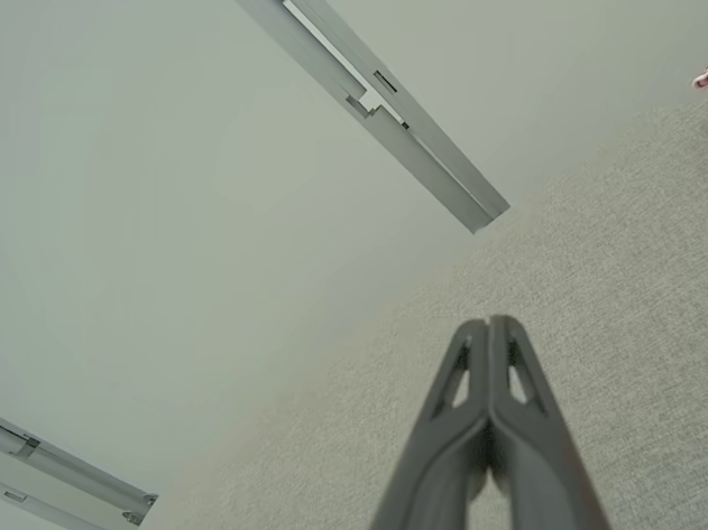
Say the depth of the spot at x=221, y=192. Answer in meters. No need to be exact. 0.87 m
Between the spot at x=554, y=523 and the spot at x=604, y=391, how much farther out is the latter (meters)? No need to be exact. 0.18 m
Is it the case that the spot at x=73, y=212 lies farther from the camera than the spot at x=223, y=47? yes
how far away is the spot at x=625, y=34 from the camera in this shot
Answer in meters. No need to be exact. 0.63 m
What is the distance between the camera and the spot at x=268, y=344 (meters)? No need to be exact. 1.02 m
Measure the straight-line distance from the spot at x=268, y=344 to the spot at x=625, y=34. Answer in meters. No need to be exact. 0.75 m
